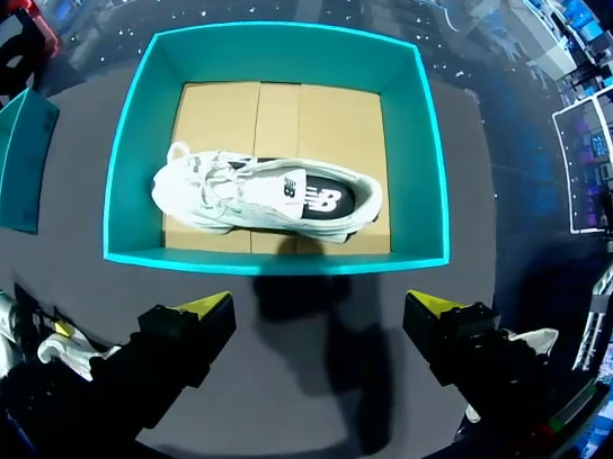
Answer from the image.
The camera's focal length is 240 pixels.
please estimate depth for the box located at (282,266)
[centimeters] 20.9 centimeters
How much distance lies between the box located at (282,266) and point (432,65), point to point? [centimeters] 53.7 centimeters
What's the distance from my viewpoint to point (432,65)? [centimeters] 39.3 centimeters
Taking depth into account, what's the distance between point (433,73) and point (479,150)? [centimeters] 20.1 centimeters
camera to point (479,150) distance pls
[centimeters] 39.6 centimeters
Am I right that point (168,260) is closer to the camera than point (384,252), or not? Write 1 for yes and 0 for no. 1
